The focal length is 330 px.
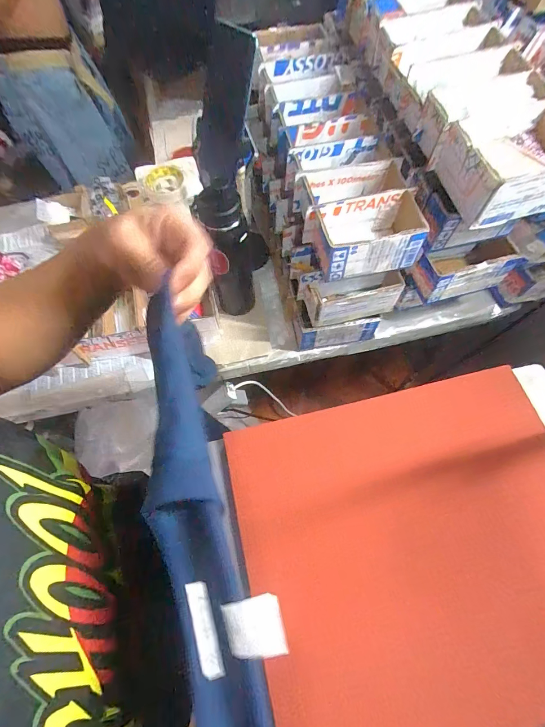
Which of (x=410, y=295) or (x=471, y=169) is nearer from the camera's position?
(x=471, y=169)

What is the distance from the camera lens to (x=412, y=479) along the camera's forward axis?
44.2 centimetres

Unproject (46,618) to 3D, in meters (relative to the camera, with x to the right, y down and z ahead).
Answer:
(-0.127, 0.145, 0.174)

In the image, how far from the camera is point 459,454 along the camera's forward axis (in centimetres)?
45.3

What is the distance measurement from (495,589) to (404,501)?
13.7cm

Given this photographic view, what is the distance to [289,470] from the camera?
47.3 centimetres

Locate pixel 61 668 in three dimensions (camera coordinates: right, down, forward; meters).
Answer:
(-0.120, 0.176, 0.174)

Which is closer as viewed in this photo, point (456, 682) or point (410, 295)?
point (456, 682)

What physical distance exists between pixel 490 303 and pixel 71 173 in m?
1.289

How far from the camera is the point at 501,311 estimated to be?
735 millimetres

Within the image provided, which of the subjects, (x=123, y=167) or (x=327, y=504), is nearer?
(x=327, y=504)

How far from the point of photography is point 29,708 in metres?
0.151

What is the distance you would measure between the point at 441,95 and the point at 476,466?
0.555m

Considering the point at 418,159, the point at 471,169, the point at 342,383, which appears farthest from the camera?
the point at 342,383

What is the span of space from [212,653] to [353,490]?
316 mm

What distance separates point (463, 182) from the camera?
0.503 m

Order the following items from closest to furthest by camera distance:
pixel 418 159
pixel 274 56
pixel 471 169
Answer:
1. pixel 471 169
2. pixel 418 159
3. pixel 274 56

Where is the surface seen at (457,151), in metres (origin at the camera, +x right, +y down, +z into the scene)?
(0.265, -0.295, 0.507)

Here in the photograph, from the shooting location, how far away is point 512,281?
0.688 m

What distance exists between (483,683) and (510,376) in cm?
39.5

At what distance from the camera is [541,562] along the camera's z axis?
0.390 meters

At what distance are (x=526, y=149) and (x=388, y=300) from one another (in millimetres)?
284

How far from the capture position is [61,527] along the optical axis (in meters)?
0.205
